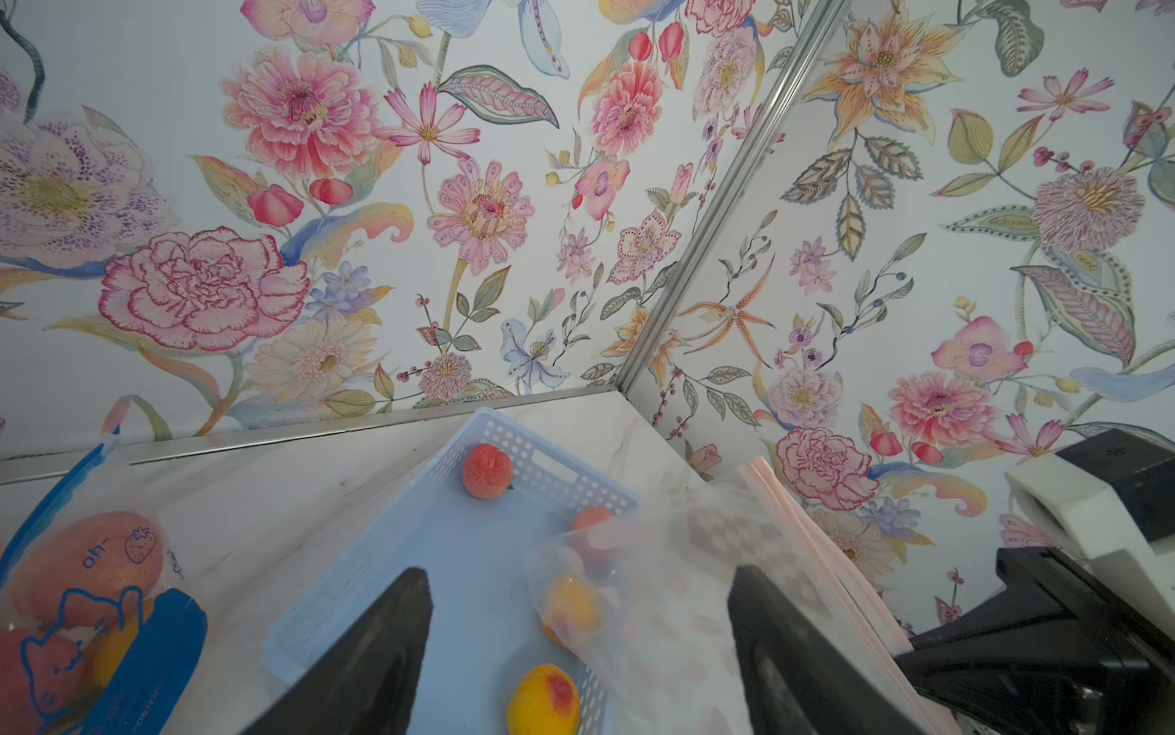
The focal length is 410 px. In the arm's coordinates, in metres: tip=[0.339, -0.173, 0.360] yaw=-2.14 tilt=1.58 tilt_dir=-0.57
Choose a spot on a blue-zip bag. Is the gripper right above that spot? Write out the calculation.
Blue-zip bag: at (95, 573)
Going straight down, the gripper lands: below the image
Gap right in the image ≈ -0.222 m
Gap up in the image ≈ 0.113 m
Image right, in the arm's axes = (cos(yaw), sin(yaw)) = (cos(-2.14), sin(-2.14)) = (-0.539, -0.842)
Image up, in the arm's axes = (-sin(yaw), cos(yaw)) = (0.842, -0.539)
Move = gap right * image right + gap up * image up = -0.222 * (-0.539, -0.842) + 0.113 * (0.842, -0.539) = (0.215, 0.126) m
New position = tip + move = (0.339, -0.173) + (0.215, 0.126) = (0.554, -0.047) m
Distance to move = sqrt(0.215^2 + 0.126^2) = 0.249 m
Lined up (within 0.02 m)? 0.249 >= 0.02, so no
